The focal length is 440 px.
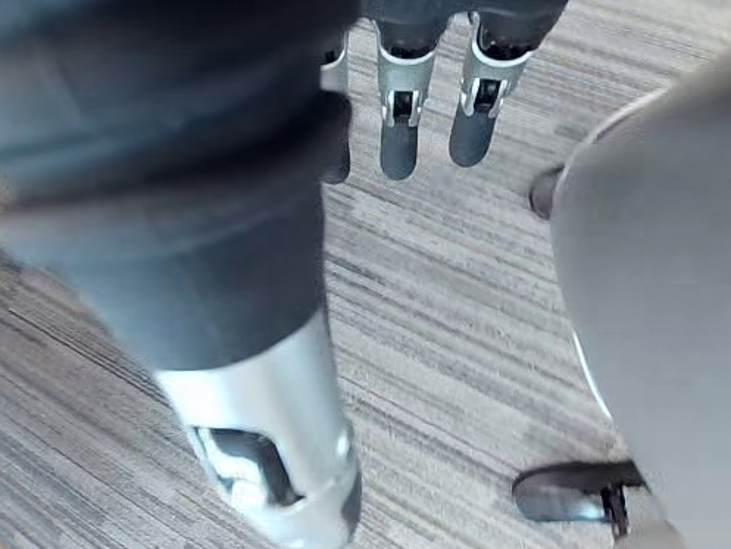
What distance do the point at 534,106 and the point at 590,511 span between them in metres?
0.48

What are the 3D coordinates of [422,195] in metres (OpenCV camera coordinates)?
(0.073, -0.103, 0.583)

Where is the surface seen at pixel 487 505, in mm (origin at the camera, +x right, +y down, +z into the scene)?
(155, 295, 577)

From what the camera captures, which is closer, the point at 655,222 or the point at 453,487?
the point at 655,222

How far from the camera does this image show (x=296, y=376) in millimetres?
63

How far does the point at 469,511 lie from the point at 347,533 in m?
0.57

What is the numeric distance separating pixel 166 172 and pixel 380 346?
1.883 ft

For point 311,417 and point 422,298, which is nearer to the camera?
point 311,417

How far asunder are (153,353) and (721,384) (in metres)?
0.13

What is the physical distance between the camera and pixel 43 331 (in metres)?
0.75

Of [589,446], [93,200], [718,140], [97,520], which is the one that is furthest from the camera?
[97,520]

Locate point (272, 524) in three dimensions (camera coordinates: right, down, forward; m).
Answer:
(-0.016, 0.044, 0.078)

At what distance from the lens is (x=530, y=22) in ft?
0.38

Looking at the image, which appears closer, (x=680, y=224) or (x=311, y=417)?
(x=311, y=417)

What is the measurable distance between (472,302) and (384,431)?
8.36 inches

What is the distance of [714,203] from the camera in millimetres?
113

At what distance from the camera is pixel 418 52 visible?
14.1 cm

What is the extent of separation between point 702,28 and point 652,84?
0.08m

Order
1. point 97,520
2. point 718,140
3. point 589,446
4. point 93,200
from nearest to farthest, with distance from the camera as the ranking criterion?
1. point 93,200
2. point 718,140
3. point 589,446
4. point 97,520

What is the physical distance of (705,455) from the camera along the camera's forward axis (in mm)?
125

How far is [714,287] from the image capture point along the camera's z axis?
0.11m

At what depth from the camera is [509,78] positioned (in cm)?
15.0

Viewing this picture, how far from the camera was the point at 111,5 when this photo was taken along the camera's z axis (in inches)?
1.37
